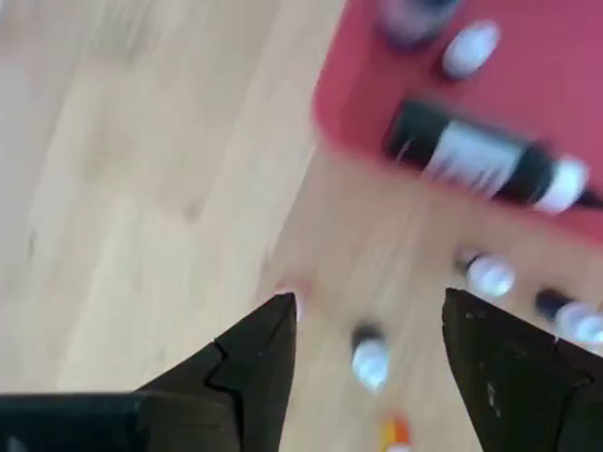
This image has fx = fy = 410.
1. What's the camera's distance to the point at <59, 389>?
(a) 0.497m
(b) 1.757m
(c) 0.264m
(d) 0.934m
(c) 0.264m
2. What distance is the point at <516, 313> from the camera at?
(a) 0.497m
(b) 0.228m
(b) 0.228m
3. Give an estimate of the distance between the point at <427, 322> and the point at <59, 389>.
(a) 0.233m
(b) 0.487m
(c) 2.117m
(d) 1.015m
(a) 0.233m
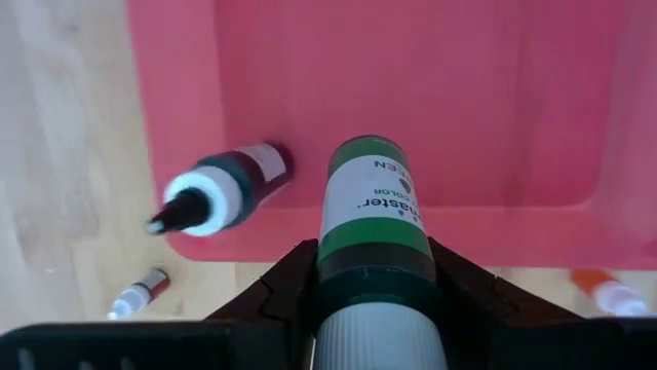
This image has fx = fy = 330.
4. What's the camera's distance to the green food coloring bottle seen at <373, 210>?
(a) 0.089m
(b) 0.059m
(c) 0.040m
(a) 0.089m
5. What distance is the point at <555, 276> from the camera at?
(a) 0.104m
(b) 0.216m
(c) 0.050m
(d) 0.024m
(b) 0.216m
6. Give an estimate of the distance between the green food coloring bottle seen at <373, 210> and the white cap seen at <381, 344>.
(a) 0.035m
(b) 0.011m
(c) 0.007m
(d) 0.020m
(a) 0.035m
